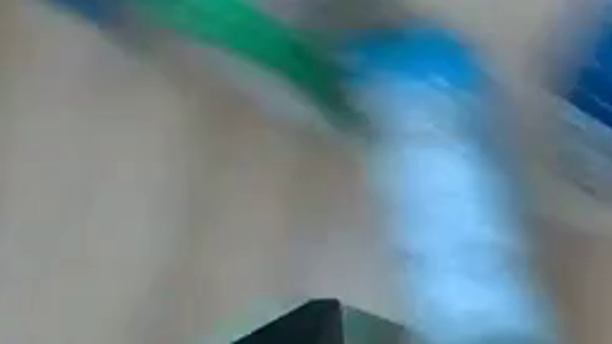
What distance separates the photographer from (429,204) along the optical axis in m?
0.254

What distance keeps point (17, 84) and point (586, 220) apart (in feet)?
0.937

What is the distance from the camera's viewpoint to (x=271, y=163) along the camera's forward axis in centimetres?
37.5

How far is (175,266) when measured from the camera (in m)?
0.376

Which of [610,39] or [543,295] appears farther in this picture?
[543,295]

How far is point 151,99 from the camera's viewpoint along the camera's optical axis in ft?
1.316

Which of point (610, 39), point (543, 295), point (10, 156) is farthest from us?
point (10, 156)

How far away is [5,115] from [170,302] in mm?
129

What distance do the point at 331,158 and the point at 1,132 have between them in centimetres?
16.5

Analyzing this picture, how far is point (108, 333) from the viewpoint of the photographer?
377 millimetres

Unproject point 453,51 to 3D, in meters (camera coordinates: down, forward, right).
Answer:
(-0.042, 0.266, 0.051)

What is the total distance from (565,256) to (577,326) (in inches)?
1.21

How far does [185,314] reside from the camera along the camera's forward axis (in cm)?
36.9

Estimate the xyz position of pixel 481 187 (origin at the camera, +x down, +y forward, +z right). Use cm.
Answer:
(0.5, 25.2, 5.8)

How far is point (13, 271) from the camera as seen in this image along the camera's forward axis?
39.8 cm

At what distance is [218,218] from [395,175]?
0.440 feet

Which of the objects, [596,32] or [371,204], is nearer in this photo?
[596,32]

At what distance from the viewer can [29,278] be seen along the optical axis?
39.4 cm

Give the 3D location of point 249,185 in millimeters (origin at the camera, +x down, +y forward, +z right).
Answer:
(6, 376, -24)

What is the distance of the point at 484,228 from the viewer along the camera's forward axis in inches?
9.72

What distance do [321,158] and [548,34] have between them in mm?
122

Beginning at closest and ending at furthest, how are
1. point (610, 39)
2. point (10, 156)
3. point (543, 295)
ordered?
point (610, 39) < point (543, 295) < point (10, 156)
